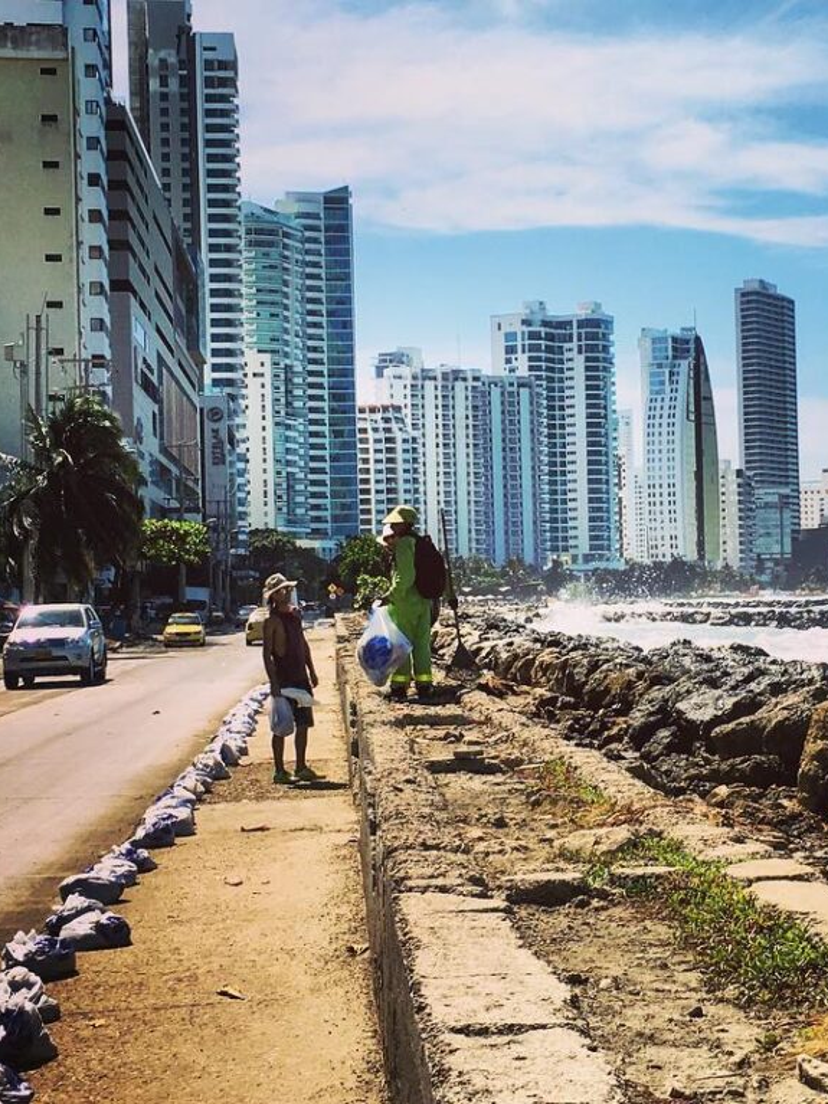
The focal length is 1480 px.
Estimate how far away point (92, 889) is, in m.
7.402
